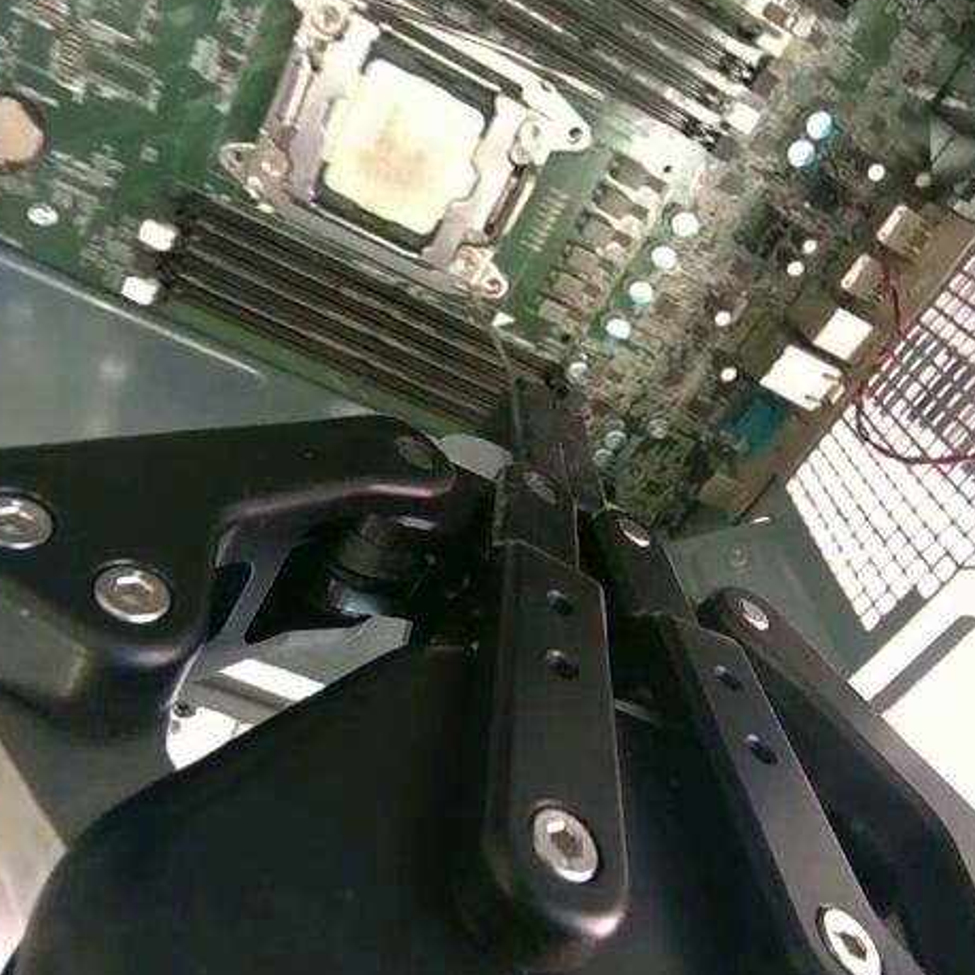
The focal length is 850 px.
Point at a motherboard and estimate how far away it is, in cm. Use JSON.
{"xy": [420, 188], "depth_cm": 27.2}
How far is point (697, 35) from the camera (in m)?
0.252
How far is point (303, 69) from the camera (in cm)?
25.5
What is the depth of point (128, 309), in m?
0.297
